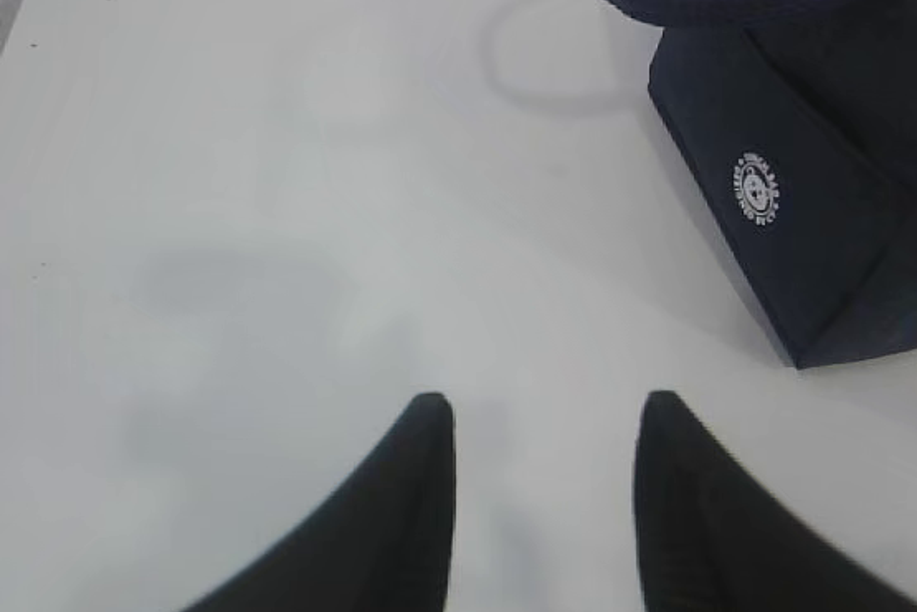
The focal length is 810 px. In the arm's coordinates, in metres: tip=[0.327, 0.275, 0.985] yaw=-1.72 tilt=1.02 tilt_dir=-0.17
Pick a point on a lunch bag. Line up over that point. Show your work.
Lunch bag: pixel (861, 148)
Going straight down, the gripper lands: below the image
Gap right in the image ≈ 0.132 m
Gap up in the image ≈ 0.179 m
Image right, in the arm's axes = (cos(yaw), sin(yaw)) = (cos(-1.72), sin(-1.72)) = (-0.149, -0.989)
Image up, in the arm's axes = (-sin(yaw), cos(yaw)) = (0.989, -0.149)
Move = gap right · image right + gap up · image up = 0.132 · (-0.149, -0.989) + 0.179 · (0.989, -0.149) = (0.157, -0.157) m
New position = tip + move = (0.327, 0.275) + (0.157, -0.157) = (0.484, 0.118) m
Length of the move = √(0.157² + (-0.157)²) = 0.222 m
Lined up before the move (within 0.02 m)? 0.222 ≥ 0.02, so no
